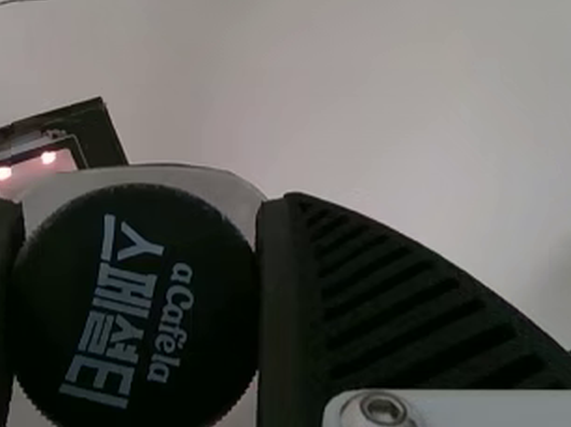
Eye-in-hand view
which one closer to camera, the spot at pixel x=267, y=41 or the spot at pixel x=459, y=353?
The spot at pixel x=459, y=353
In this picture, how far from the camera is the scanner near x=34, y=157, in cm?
31.6 cm
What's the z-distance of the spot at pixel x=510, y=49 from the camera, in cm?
43.6 cm
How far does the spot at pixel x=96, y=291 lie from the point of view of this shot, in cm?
10.6 cm
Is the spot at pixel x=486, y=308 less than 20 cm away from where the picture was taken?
Yes
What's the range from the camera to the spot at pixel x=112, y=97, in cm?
33.5 cm
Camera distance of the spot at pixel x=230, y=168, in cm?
35.4 cm
